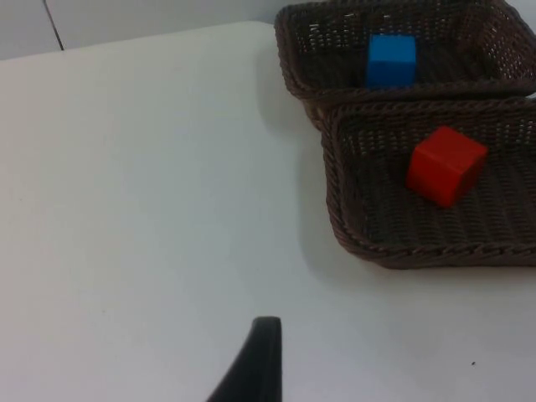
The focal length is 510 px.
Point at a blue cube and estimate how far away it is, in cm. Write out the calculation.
Pixel: (391, 54)
Endpoints: (368, 61), (415, 61)
Size in pixels = 415 - 368 = 47 px
True size ≈ 5.1 cm
Depth = focal length · true size / size in pixels = 510 · 5.1 / 47 = 55.3 cm
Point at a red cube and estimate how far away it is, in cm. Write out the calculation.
Pixel: (447, 161)
Endpoints: (427, 198), (462, 134)
Size in pixels = √((462 - 427)² + (198 - 134)²) = 73 px
True size ≈ 6.6 cm
Depth = focal length · true size / size in pixels = 510 · 6.6 / 73 = 46.1 cm
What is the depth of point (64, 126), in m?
0.605
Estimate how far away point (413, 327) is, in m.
0.430
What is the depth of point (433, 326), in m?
0.430
